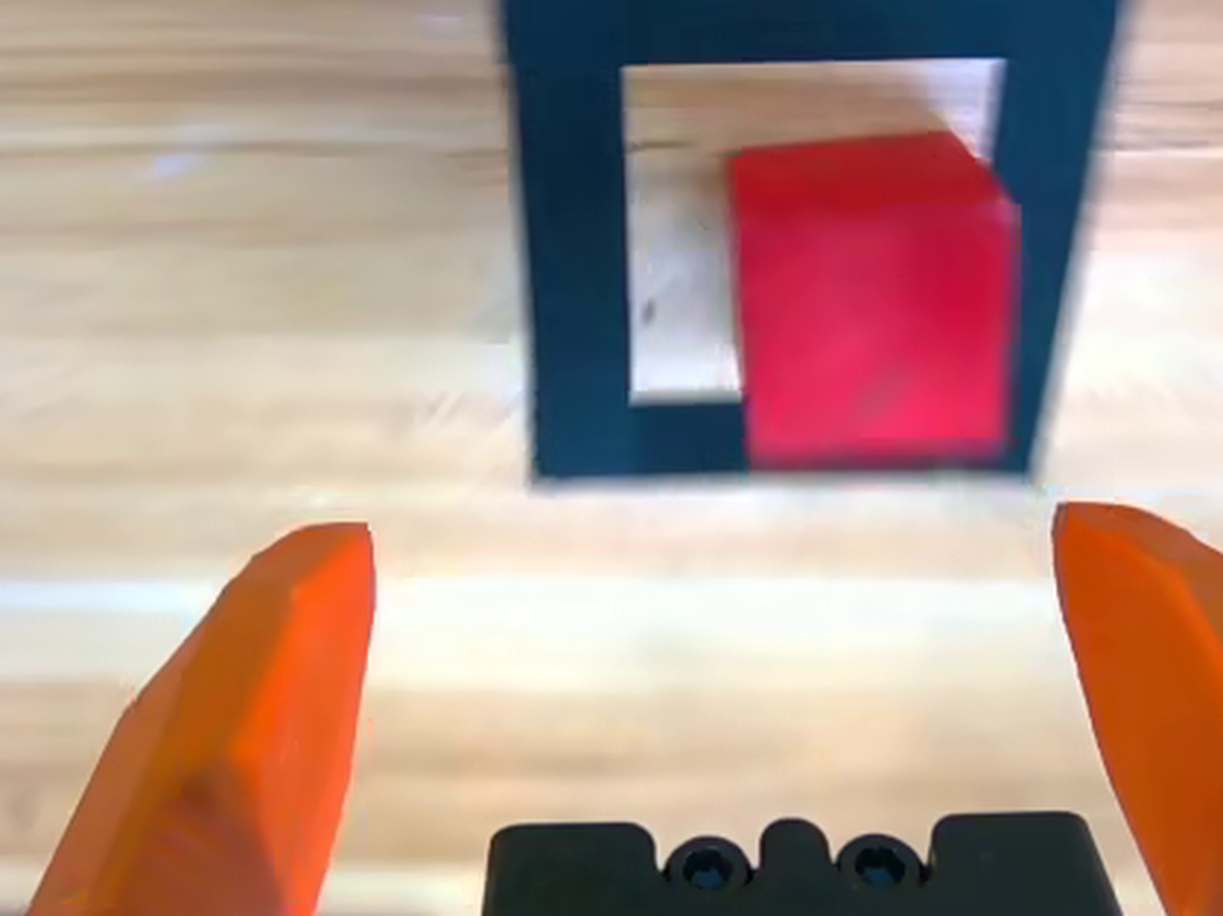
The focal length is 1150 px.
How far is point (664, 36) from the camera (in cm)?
18.8
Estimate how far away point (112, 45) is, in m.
0.191
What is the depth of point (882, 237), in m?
0.162
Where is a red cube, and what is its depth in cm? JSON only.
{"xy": [871, 243], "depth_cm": 16.3}
